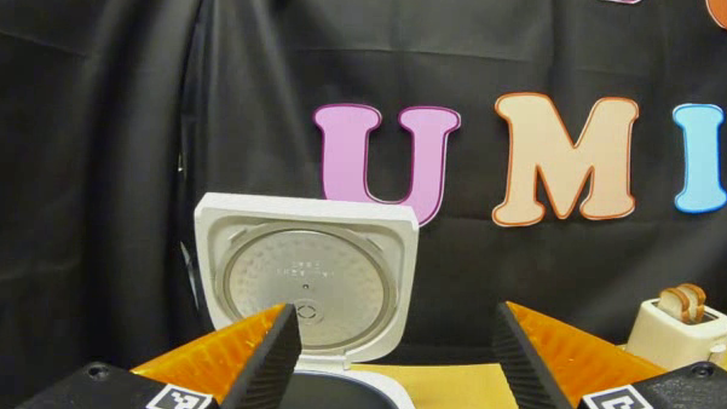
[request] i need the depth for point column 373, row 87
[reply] 74.9 cm.
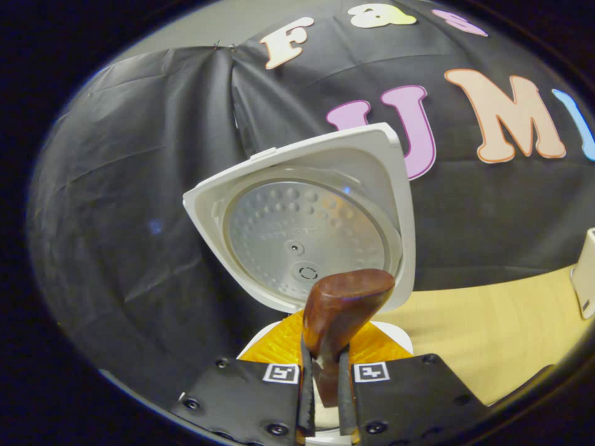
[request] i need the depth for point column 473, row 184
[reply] 35.7 cm.
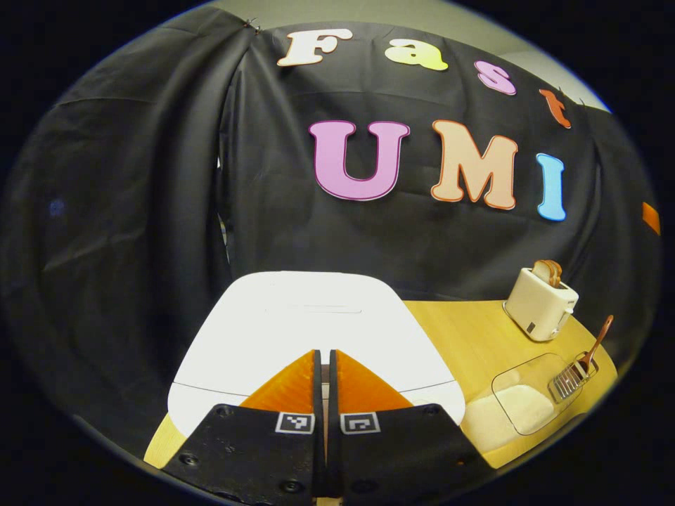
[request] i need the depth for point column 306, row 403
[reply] 8.0 cm.
